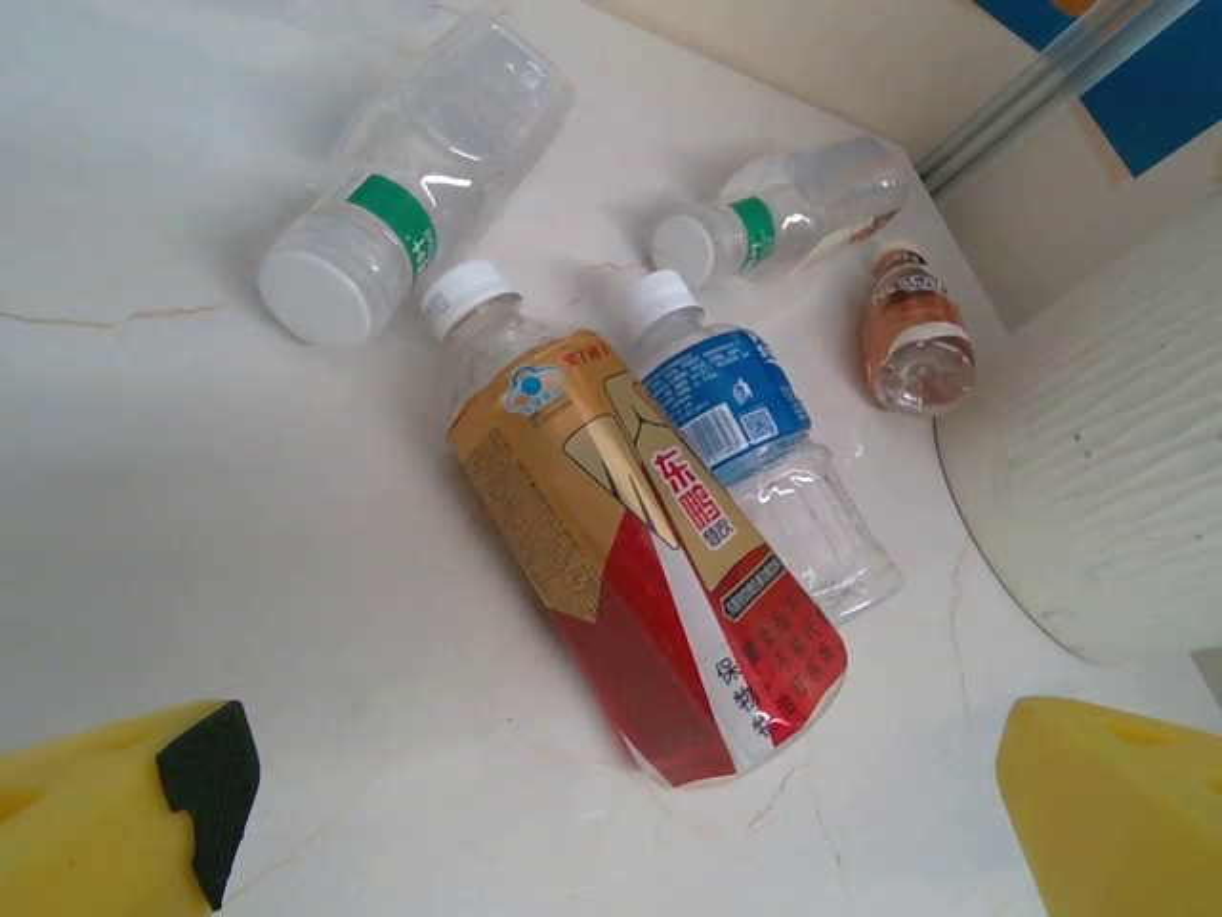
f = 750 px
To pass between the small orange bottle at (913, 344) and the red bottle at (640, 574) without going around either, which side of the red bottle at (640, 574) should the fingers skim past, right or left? right
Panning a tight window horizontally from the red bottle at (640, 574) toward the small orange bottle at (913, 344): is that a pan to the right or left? right
